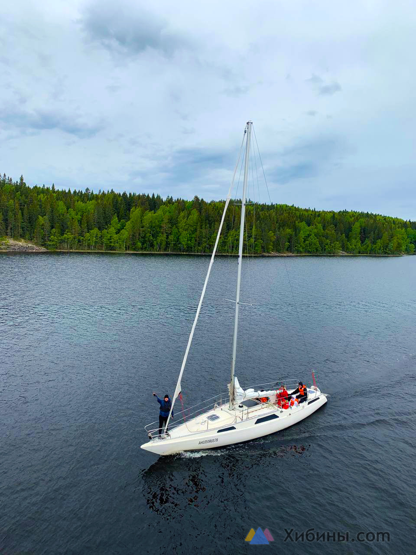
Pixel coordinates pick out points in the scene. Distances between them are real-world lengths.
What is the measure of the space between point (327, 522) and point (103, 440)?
1721 cm

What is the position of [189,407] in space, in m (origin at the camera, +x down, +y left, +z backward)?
(12.38, 1.79, -33.41)

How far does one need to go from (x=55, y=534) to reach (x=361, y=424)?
83.8ft

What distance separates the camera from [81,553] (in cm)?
1858

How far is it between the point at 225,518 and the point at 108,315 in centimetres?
4829

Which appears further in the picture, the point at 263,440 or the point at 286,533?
the point at 263,440

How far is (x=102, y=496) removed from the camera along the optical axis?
22578 mm

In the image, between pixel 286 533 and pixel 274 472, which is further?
pixel 274 472

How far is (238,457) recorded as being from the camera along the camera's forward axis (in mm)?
27438

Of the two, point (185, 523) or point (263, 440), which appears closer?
point (185, 523)

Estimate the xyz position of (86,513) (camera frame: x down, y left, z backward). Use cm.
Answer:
(1428, 733, -2127)

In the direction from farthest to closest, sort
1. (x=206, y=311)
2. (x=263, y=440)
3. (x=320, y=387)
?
(x=206, y=311), (x=320, y=387), (x=263, y=440)

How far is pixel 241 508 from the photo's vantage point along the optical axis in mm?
22281

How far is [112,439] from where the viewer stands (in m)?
28.5

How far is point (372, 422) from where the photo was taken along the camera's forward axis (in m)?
32.1

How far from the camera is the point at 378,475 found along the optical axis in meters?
25.3

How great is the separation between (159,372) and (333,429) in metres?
19.9

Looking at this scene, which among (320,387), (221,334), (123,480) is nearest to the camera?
(123,480)

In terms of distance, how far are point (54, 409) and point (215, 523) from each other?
1874 cm

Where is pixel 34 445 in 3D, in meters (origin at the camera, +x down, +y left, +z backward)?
(13.02, 13.49, -27.25)

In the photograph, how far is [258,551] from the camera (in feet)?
63.1

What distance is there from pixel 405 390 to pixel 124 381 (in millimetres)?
30956

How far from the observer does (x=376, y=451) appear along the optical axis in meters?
28.0
